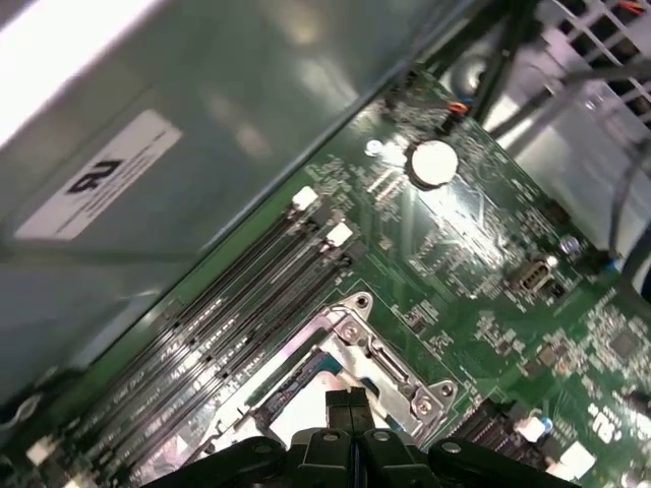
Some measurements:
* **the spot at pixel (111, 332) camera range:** 6.8in
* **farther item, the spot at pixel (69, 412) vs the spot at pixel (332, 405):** the spot at pixel (69, 412)
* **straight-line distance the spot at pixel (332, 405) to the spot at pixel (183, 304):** 3.1in
